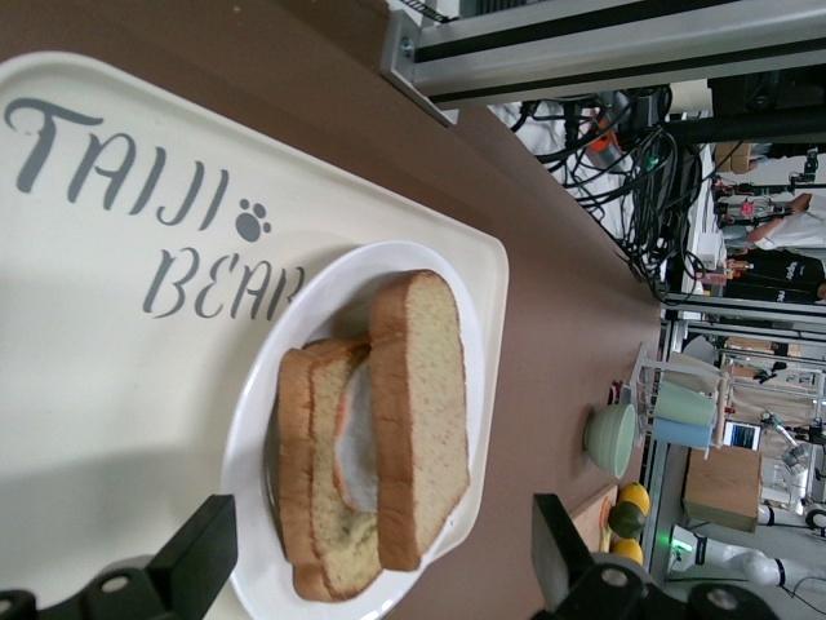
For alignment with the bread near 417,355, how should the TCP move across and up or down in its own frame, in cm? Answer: Right 1.0 centimetres; up 3.5 centimetres.
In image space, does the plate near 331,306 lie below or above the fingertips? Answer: Above.
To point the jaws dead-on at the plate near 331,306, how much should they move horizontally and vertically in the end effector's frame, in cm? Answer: Left 3.5 centimetres; up 5.8 centimetres.
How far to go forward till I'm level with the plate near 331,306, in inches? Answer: 4.1 inches.
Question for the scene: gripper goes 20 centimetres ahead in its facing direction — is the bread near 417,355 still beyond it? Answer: No.
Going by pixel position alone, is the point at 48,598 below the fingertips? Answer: Yes.
